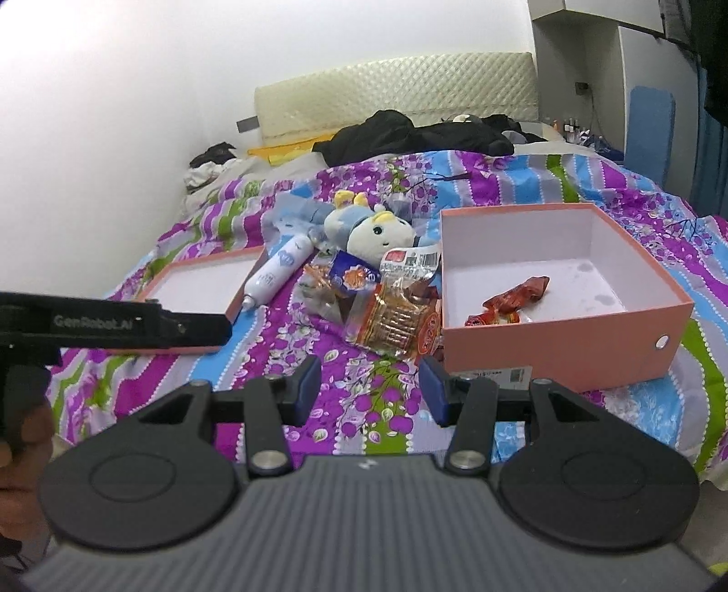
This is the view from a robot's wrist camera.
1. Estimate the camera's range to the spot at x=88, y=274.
1.102 metres or so.
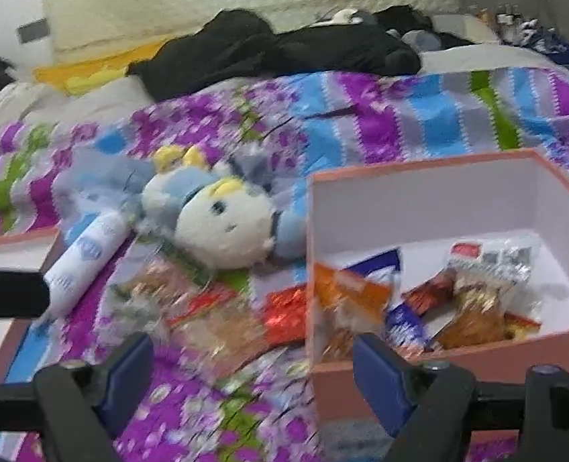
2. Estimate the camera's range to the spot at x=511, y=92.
0.872 metres or so.
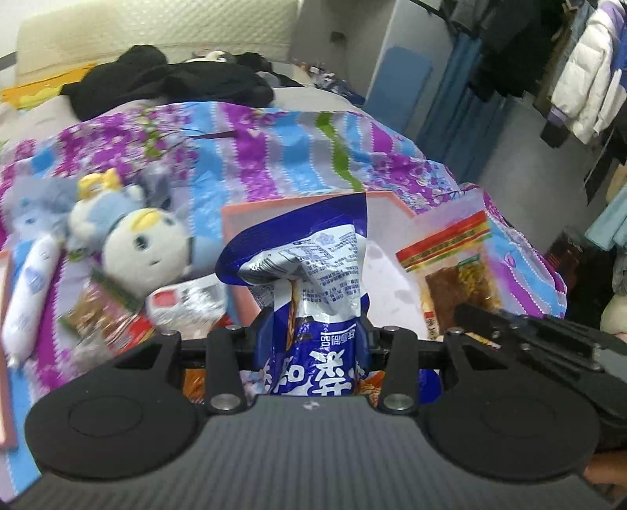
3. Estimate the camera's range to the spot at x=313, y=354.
0.123 metres or so.
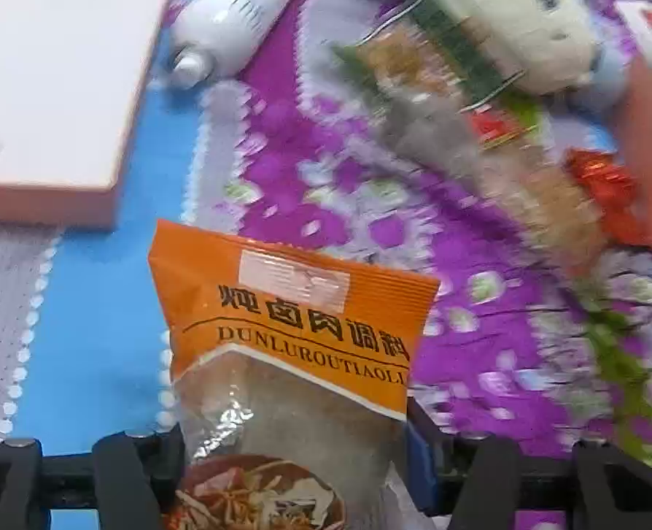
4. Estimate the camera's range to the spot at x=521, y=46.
0.372 metres or so.
